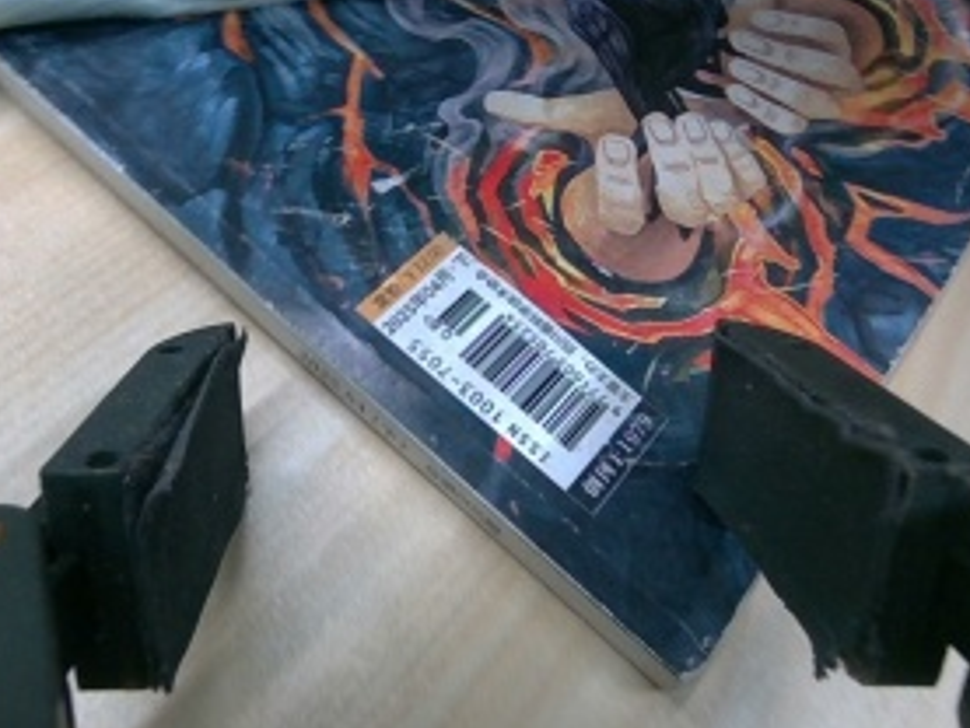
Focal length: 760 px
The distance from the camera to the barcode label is 11.6 centimetres.
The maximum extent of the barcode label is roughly 4.1 centimetres.
